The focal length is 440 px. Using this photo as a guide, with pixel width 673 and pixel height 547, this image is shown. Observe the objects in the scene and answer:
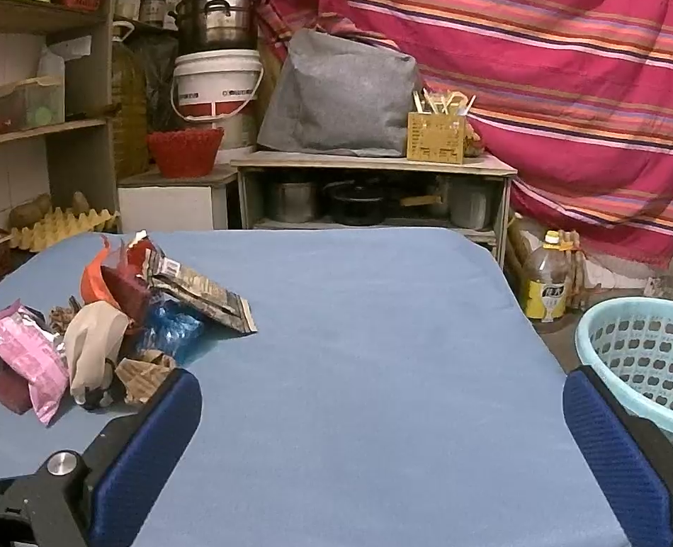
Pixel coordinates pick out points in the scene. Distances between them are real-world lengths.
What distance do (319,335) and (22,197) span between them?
111.2cm

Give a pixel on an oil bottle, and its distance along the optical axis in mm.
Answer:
[547,288], 1306 mm

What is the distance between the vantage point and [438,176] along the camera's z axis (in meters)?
1.265

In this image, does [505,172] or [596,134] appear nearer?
[505,172]

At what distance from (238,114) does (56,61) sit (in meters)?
0.622

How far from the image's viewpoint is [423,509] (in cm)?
22.9

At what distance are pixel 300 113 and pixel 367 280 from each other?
0.894m

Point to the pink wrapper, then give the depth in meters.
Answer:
[23,357], 0.297 meters

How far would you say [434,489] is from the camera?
0.244 m

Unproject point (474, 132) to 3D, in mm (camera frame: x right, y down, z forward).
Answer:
(426, -439, 1268)

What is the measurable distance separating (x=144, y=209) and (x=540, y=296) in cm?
124.6

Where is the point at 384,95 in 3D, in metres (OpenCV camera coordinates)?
(0.126, -0.490, 1.129)

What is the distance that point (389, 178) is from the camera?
128.7 cm

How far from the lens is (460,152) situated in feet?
3.591

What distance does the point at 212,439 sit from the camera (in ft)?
0.947

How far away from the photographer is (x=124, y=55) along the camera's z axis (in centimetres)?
108.0

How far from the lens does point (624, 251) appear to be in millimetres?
1494

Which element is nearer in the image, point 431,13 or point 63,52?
point 63,52

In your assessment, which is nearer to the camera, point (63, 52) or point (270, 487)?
point (270, 487)

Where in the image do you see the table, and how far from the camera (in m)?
(365,436), 0.293 m
